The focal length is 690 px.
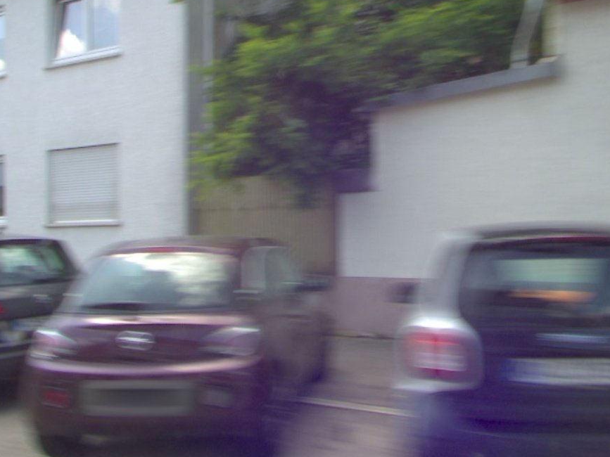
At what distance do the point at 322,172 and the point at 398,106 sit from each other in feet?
4.82

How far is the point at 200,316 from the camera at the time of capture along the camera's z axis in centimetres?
444

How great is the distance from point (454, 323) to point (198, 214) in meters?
8.99

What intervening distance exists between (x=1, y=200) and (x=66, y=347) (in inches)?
449

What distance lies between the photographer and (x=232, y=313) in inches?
179

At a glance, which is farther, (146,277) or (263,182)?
(263,182)

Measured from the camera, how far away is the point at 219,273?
4.69 m

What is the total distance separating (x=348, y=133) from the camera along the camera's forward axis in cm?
1071

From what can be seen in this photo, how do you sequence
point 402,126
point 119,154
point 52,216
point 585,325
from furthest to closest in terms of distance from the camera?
point 52,216 > point 119,154 > point 402,126 > point 585,325

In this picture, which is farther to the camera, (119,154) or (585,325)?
(119,154)

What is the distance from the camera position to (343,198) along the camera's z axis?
391 inches

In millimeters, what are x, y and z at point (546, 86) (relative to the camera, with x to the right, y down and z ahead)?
(2959, -1667, 8257)

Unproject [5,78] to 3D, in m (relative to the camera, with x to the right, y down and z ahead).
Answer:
(-5.97, -2.90, 14.44)

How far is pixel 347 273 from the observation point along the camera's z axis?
32.4 ft

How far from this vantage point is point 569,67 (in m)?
8.11

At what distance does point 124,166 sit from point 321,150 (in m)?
4.25

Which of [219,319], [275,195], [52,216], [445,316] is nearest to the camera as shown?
[445,316]

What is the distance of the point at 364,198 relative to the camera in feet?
32.0

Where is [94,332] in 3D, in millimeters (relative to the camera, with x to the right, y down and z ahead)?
(-1331, 643, 4528)

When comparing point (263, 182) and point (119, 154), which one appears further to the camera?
point (119, 154)

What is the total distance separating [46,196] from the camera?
13711 mm

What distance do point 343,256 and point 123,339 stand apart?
5.74m

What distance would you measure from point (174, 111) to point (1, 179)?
16.6 feet
